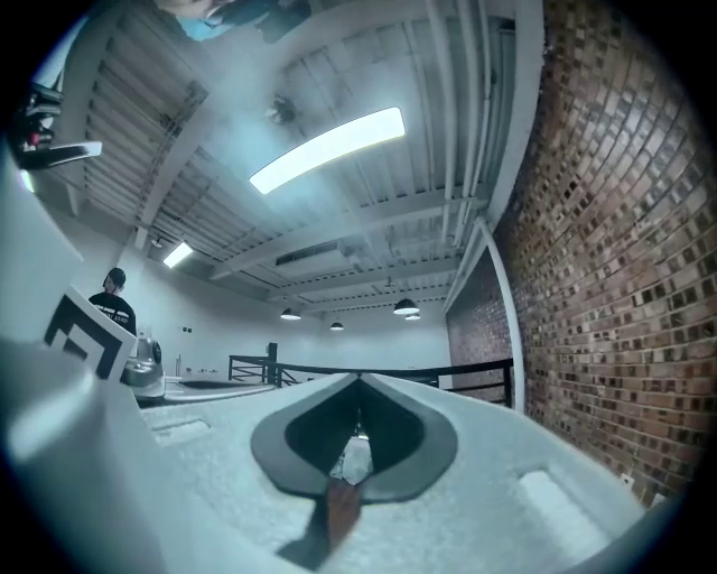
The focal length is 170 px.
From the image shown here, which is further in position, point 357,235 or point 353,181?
point 357,235

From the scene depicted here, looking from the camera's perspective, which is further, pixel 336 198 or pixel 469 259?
pixel 469 259

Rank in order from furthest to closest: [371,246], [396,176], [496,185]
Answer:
1. [371,246]
2. [396,176]
3. [496,185]

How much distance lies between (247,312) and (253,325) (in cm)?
44.5

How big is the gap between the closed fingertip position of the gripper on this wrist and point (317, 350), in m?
6.616

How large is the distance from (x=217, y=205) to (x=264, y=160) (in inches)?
45.33

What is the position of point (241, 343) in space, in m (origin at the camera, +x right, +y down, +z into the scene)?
(-3.252, 1.539, 3.959)

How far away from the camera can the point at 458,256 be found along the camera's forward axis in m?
3.332

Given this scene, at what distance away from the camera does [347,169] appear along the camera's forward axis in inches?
65.52

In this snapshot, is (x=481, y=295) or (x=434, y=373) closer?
(x=434, y=373)

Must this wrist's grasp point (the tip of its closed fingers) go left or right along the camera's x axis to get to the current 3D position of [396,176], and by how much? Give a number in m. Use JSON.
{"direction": "right", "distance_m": 0.418}

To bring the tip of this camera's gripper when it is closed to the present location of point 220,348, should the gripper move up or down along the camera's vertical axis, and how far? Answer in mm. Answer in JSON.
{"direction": "down", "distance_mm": 1466}

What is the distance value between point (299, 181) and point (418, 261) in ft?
9.256

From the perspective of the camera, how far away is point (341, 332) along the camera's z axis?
19.978 ft

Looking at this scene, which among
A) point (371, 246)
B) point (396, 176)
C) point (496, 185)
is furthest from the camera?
point (371, 246)

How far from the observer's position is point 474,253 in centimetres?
240.9

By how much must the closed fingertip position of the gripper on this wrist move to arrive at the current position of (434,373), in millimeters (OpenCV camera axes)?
(751, 820, 1417)

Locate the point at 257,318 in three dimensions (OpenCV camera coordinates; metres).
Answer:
(-3.092, 0.946, 4.580)

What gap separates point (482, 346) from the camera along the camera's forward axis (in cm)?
241.2

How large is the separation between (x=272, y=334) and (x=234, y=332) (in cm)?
130.1

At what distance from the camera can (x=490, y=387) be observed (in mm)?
1282

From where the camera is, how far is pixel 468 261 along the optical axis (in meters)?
2.694

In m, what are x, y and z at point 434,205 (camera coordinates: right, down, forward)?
(0.857, -0.949, 1.768)

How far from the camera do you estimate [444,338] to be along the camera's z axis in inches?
203.75

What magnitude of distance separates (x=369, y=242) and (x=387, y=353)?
14.659ft

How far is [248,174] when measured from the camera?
1.554 metres

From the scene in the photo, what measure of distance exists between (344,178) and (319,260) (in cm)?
143.2
